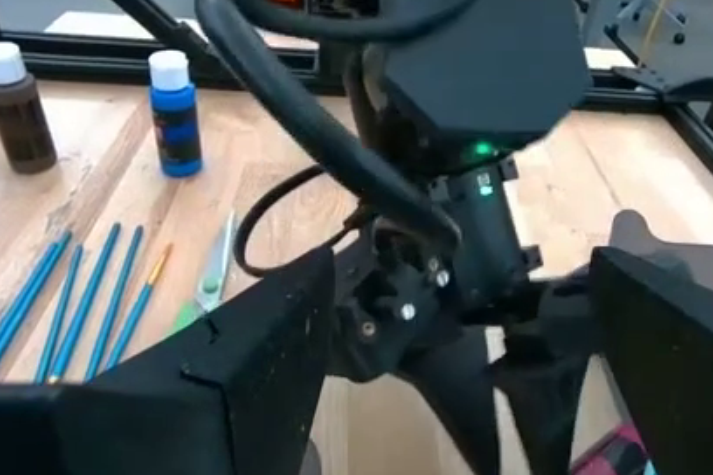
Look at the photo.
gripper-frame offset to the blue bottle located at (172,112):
Left by 19.0 cm / down by 5.1 cm / forward by 31.8 cm.
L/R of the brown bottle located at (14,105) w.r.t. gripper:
Left.
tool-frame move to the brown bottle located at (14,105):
Left by 30.0 cm / down by 4.2 cm / forward by 30.6 cm.
